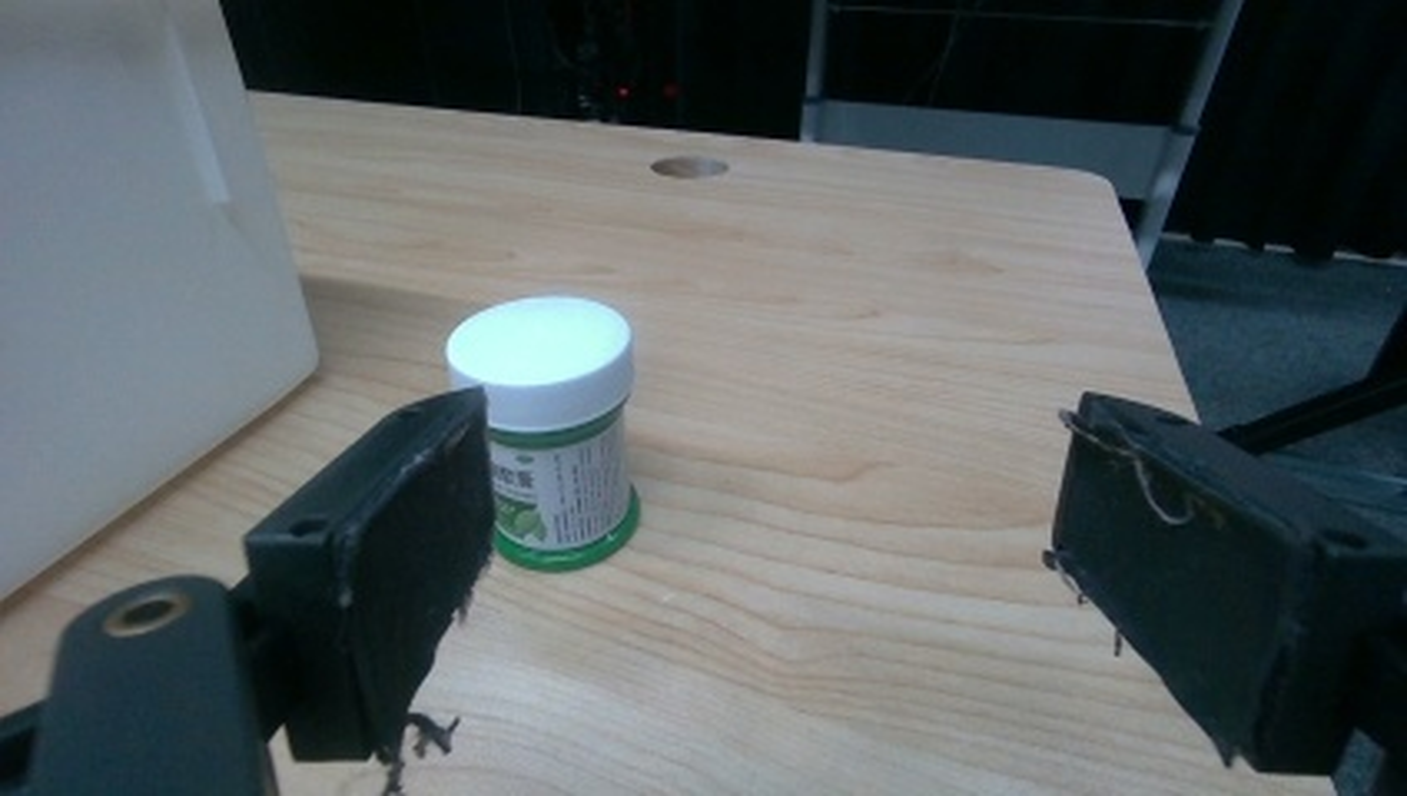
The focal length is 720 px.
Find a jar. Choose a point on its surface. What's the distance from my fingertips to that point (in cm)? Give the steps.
Where the fingertips would meet: at (759, 439), depth ≈ 11.2 cm
Jar: at (545, 432), depth ≈ 15.1 cm
Forward = object depth - fingertip depth = 15.1 - 11.2 = 3.9 cm
Right of the fingertips ≈ -4.2 cm
Down from the fingertips ≈ 0.1 cm
Straight-line distance = √(forward² + right² + down²) = √(3.9² + (-4.2)² + 0.1²) = 5.7 cm
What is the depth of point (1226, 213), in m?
1.751
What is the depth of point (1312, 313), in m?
1.625
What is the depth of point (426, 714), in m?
0.141
